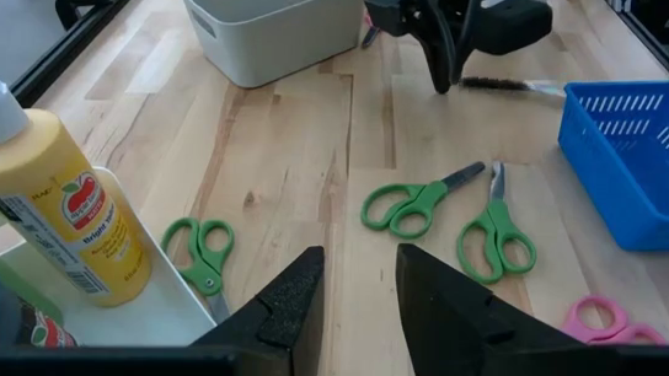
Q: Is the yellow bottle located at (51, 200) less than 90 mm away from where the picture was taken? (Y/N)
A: N.
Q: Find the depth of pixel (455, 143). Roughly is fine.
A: 387 mm.
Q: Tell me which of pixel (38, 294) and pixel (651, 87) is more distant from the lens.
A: Pixel (651, 87).
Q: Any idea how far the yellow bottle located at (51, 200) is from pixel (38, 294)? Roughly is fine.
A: 100 mm.
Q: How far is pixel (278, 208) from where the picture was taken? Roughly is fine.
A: 336 mm.
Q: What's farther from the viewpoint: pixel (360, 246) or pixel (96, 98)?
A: Pixel (96, 98).
